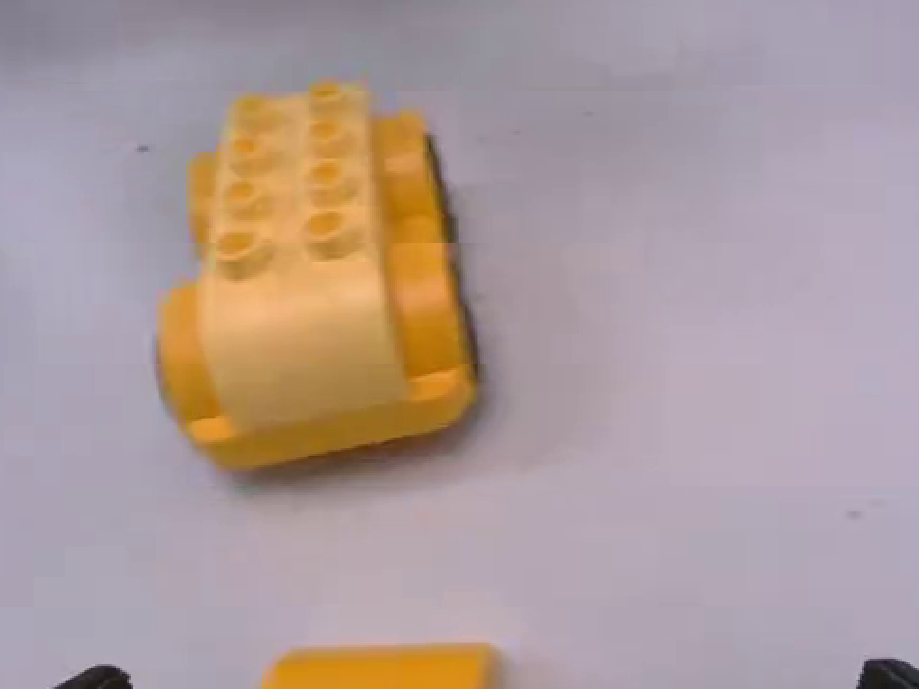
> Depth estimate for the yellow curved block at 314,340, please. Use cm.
roughly 13.1 centimetres
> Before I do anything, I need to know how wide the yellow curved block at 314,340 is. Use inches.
roughly 2.1 inches
